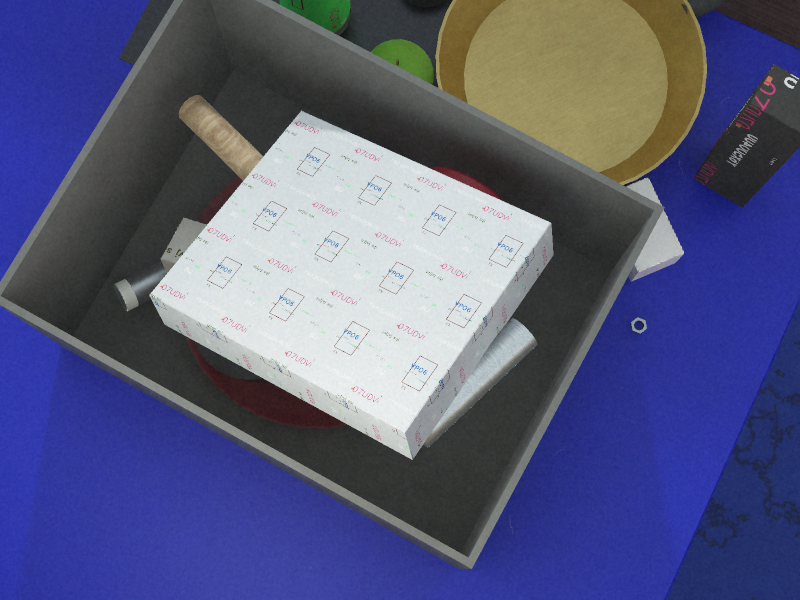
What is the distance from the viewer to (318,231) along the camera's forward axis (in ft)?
3.447

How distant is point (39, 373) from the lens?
4.091 ft

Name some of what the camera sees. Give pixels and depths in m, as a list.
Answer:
- box (356, 280): 1.023 m
- pan (582, 74): 1.293 m

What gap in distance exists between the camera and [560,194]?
1.130 meters

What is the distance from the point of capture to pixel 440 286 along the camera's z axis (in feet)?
3.318

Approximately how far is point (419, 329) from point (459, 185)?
0.414 ft

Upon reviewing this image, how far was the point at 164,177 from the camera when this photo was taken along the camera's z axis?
1.265m

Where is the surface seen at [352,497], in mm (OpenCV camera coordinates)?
(-34, 140, 1007)

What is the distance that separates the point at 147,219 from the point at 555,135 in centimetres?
37.5

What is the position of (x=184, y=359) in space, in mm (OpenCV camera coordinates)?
(-189, 52, 1245)

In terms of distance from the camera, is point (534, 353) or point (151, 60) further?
point (534, 353)

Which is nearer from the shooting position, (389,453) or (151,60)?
(151,60)

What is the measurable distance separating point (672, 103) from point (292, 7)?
0.351 m

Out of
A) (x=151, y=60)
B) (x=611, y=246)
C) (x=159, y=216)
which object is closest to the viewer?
(x=151, y=60)

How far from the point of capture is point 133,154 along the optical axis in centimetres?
115.3

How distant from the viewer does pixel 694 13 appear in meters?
1.264

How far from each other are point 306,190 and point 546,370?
11.81 inches

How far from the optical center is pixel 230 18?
3.787 feet
